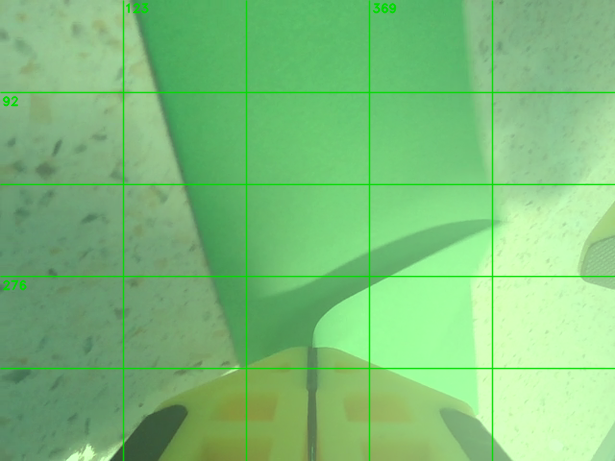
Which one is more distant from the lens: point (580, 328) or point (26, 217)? Point (580, 328)
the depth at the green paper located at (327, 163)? About 105 mm
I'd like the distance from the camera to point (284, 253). About 102 mm
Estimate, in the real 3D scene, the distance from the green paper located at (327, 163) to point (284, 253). About 28 mm
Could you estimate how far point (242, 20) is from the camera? About 86 mm
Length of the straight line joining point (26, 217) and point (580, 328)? About 265 mm
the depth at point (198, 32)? About 81 mm
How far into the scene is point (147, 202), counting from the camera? About 81 mm
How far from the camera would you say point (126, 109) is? About 76 mm
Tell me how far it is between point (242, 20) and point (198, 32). About 11 mm
